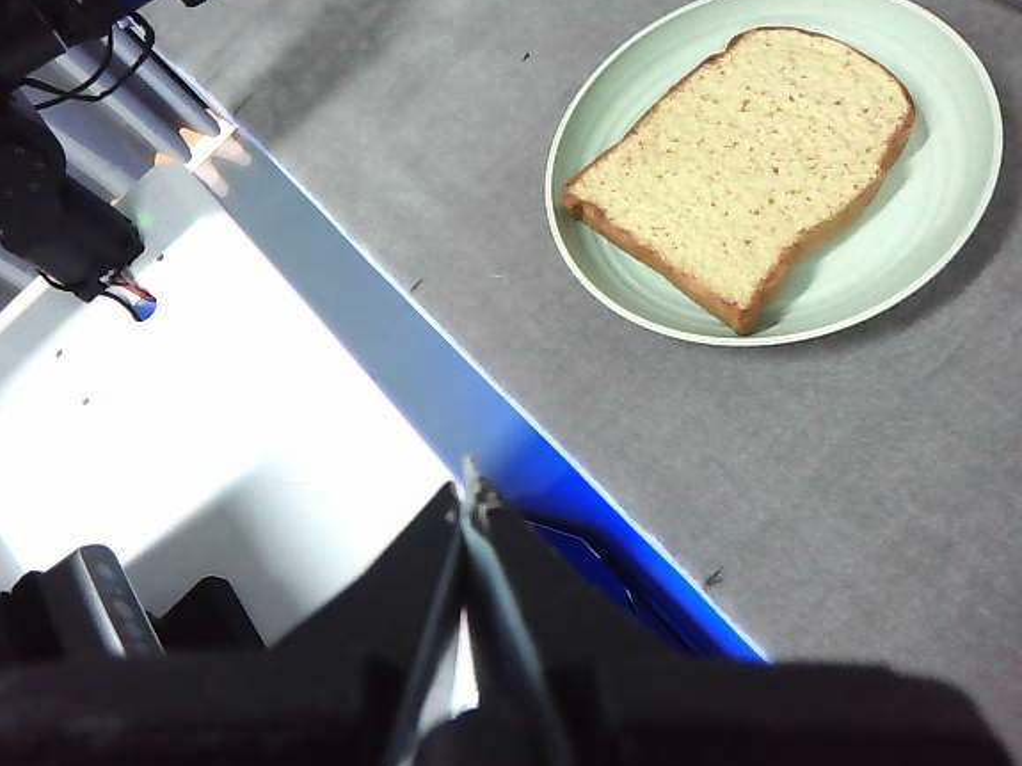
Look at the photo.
Operator: Compared with the bread, is the mint-green plate at (934, 198) on the right or the left in the picture?
Robot: right
Operator: Would the robot find the bread too wide for its fingers, which open to 3 inches? Yes or no?
Robot: Yes
